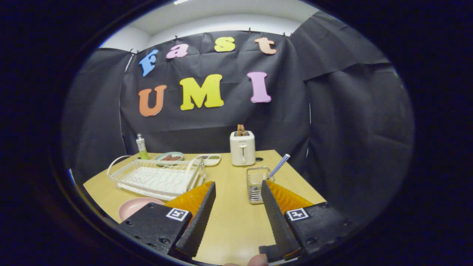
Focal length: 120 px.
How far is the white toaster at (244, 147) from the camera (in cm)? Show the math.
Actual size: about 12.1 cm
Endpoints: (230, 148), (255, 147)
Size in the image = sqrt((255 - 230)^2 + (148 - 147)^2) = 25 px
Distance from the camera = focal length * actual size / size in the image = 120 * 12.1 / 25 = 58.1 cm
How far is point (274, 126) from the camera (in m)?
0.94
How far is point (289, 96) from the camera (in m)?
0.89
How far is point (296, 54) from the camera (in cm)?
77.6
